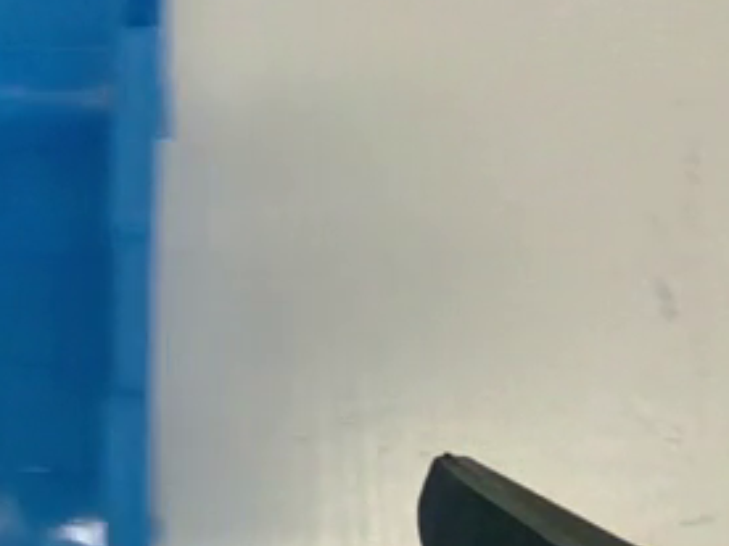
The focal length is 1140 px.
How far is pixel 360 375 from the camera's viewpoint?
1.198 feet

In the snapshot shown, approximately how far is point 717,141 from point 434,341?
107 mm

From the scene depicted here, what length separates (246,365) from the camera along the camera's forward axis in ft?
1.182

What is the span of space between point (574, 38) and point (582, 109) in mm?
23

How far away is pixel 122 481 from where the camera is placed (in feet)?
0.794

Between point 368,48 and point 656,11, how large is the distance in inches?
3.53

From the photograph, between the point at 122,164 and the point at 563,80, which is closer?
the point at 122,164

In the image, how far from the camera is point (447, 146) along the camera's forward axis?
37.6 centimetres

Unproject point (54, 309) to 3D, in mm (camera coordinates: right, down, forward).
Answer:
(-99, 11, 352)

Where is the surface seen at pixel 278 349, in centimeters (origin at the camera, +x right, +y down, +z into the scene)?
(-2.8, 2.4, 36.2)

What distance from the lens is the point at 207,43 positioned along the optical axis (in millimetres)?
369

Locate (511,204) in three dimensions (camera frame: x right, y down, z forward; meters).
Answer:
(0.043, -0.021, 0.377)

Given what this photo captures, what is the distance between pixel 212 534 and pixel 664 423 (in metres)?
0.143

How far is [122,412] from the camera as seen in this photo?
244 millimetres

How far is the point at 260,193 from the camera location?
36.6cm

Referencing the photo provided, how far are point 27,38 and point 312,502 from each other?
168 mm

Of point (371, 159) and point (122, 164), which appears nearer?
point (122, 164)

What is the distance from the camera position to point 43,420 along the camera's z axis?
34.8 centimetres

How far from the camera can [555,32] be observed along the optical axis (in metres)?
0.385

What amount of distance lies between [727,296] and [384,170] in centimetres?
11.2
